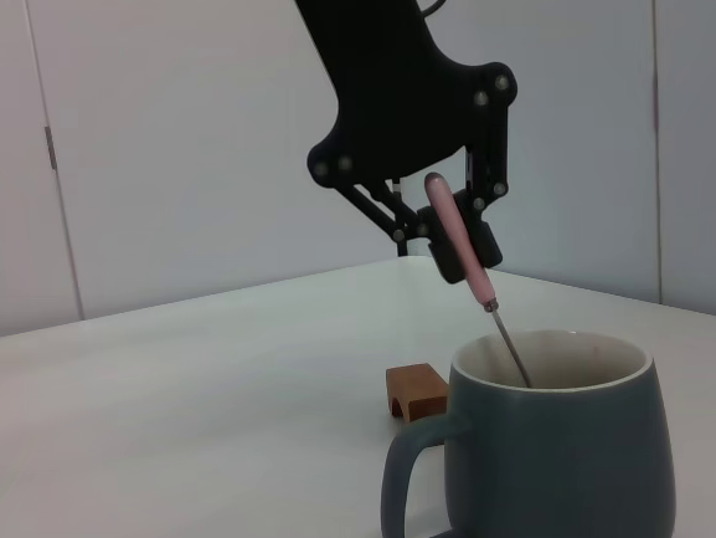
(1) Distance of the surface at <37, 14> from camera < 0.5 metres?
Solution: No.
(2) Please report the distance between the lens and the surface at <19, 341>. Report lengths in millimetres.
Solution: 773 millimetres.
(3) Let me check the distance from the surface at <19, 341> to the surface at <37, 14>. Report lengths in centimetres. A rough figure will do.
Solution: 34 centimetres.
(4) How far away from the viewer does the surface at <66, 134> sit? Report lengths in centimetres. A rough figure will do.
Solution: 82 centimetres.
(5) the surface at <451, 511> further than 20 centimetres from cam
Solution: Yes.
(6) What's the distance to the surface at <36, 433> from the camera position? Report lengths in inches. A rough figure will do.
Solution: 20 inches.
